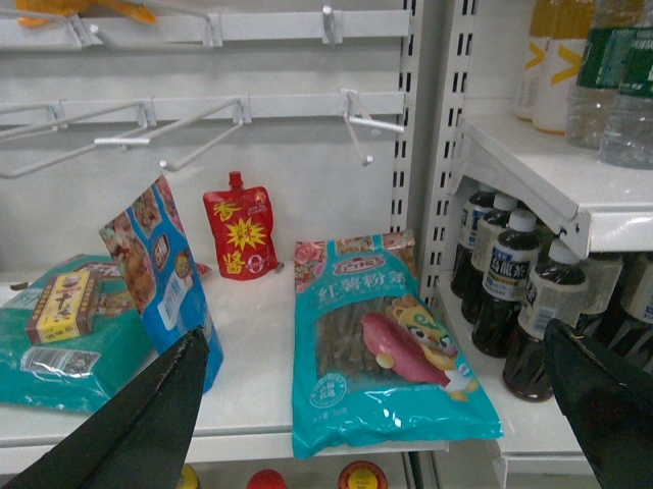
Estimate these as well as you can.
how far away is the surface at (39, 56) from the camera in this shot
Give it in cm. No need to be exact. Return JSON.
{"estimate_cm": 54}
Order the surface at (301, 370) and the surface at (610, 229) by distance to the camera: which is closest? Return JSON.
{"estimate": "surface at (610, 229)"}
If I'm looking through this camera, how far away is the surface at (122, 356) (cm)? No need to be exact. Return JSON.
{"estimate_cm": 46}
Tell me how far it is between the surface at (610, 229) and the surface at (301, 370). Give it in cm. No need to be exact. Return JSON.
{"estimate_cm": 33}
Please estimate how far the surface at (122, 356) lies from the surface at (478, 355). Give it in cm. No need to be exact. Return JSON.
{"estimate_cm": 46}
Would you say the surface at (389, 289) sits under 34 centimetres away from the camera? Return JSON.
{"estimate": false}
